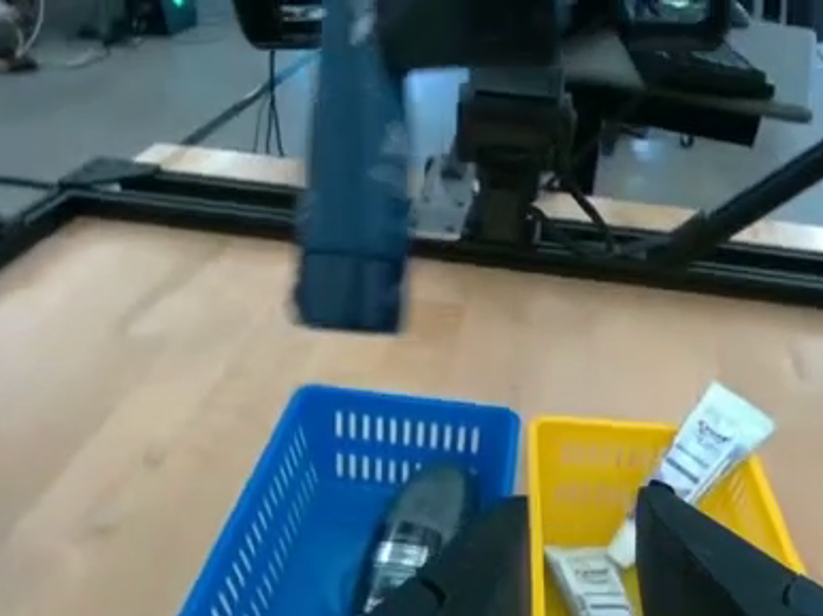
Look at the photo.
L/R offset from the jaws to the yellow tray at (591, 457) - right 28 millimetres
left or right from the gripper to the white toothpaste tube at (583, 568) - right
range to the white toothpaste tube at (583, 568) - 329 millimetres
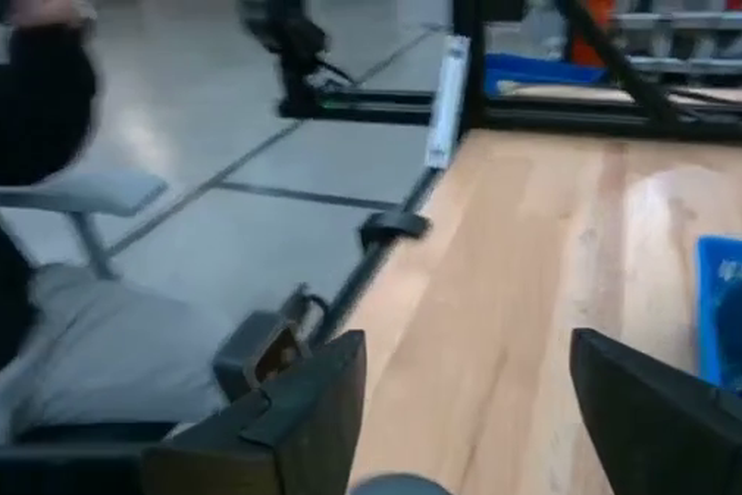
L/R offset from the jaws to the blue tray at (728, 254) - right 176 millimetres
range to the blue tray at (728, 254) - 286 millimetres
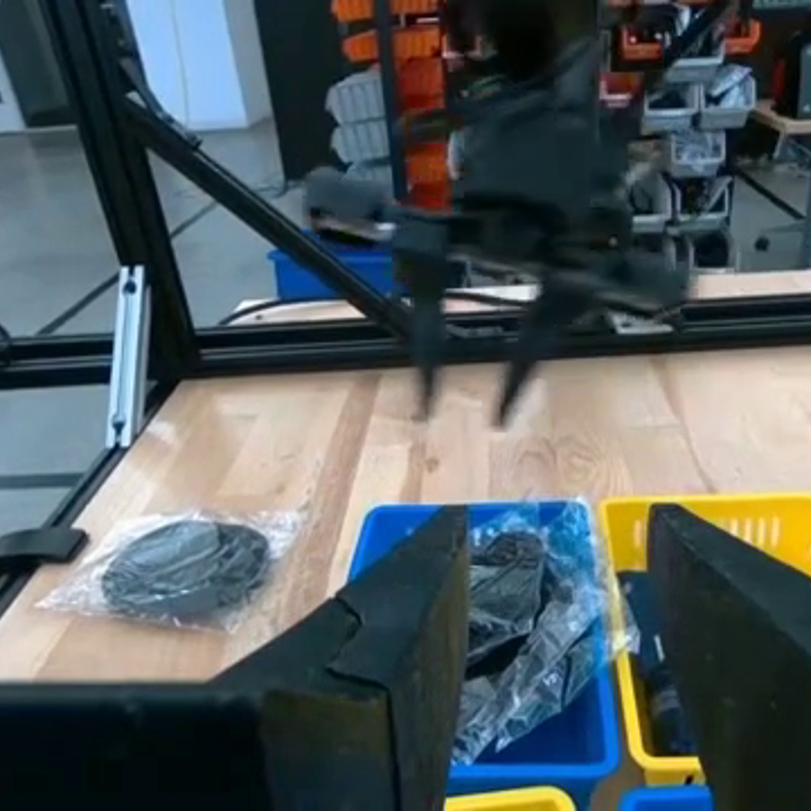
L/R offset from the jaws to the blue tray at (575, 733) - right 25 millimetres
range to the yellow tray at (785, 521) - 370 millimetres
